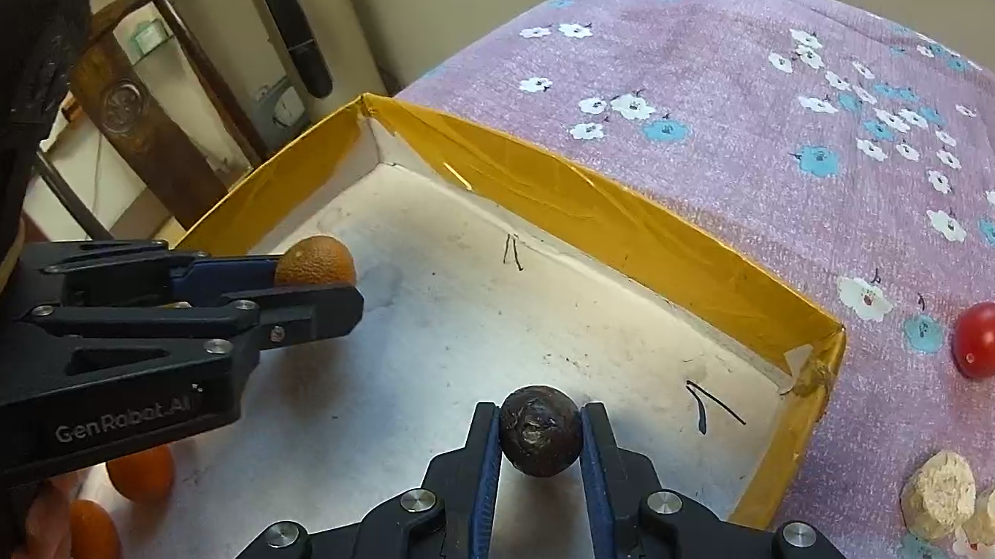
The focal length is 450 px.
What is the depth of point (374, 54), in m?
1.74
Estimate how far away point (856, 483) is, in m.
0.11
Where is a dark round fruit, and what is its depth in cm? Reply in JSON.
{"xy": [539, 417], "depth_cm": 10.9}
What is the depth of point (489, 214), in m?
0.19
